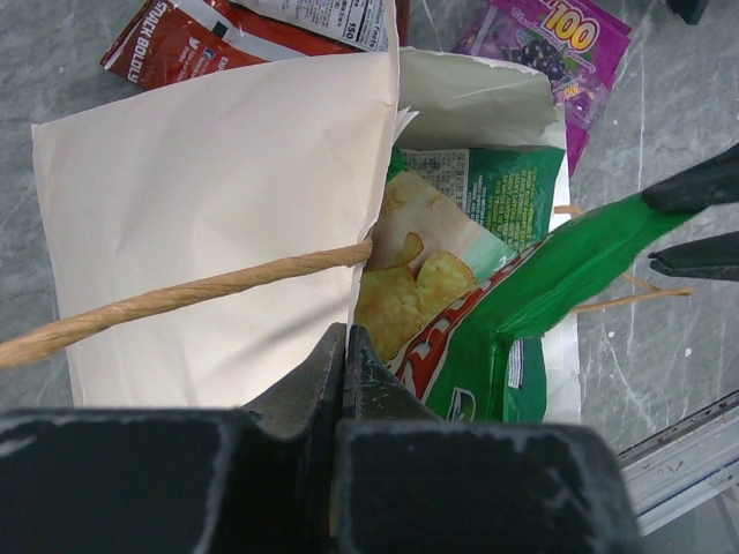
Distance from the jaw tips to the purple packet near [570, 40] along the approach axis? Report lengths in centimetres. Number only. Answer: 33.9
Relative to where the hand is now, is the purple packet near [570, 40] left or right? Answer: right
